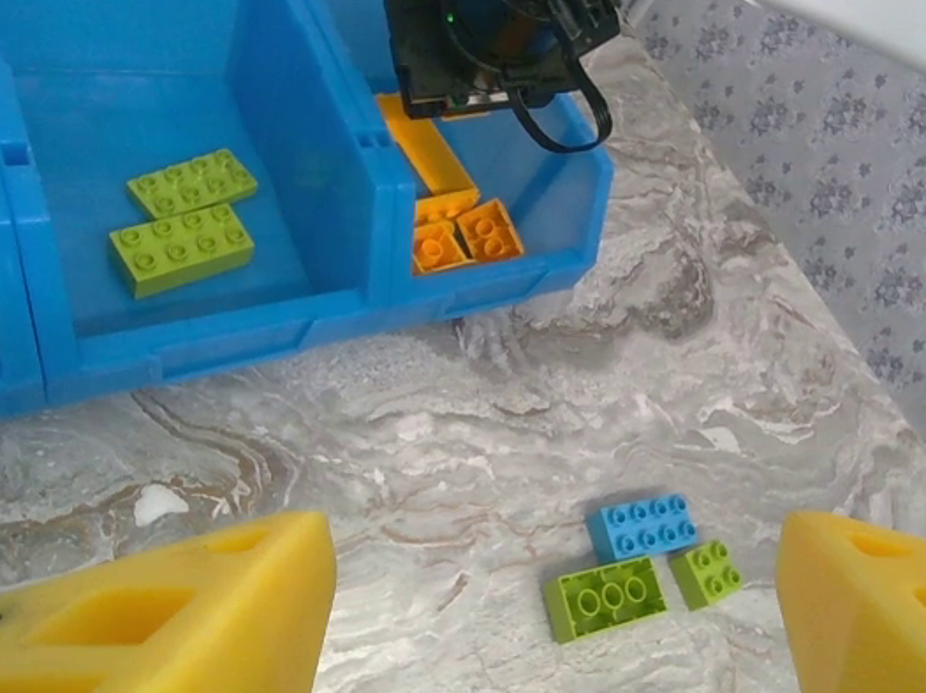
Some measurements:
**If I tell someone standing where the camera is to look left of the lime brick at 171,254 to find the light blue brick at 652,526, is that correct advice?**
no

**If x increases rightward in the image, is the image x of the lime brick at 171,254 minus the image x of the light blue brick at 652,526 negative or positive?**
negative

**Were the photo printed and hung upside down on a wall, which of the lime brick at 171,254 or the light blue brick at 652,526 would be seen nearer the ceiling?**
the light blue brick

